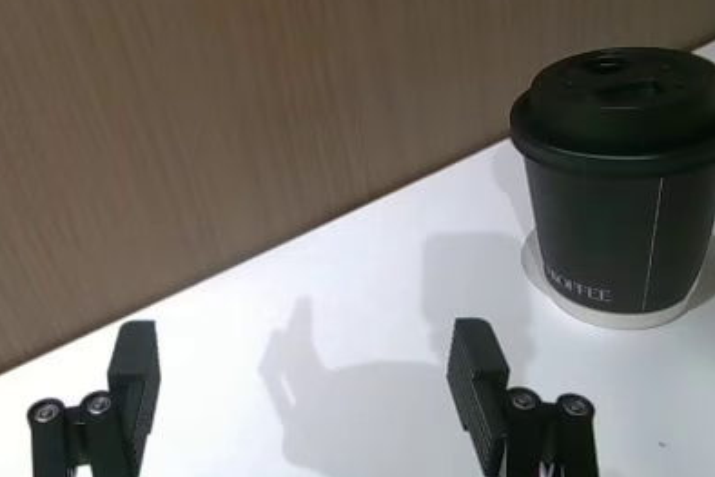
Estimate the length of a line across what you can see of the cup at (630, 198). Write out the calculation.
Actual size ≈ 11.6 cm
Opposite edges: (630, 48), (630, 318)
Size in the image = 318 - 48 = 270 px
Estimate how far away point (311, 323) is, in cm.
36.1
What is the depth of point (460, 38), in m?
0.44
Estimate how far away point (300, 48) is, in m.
0.39
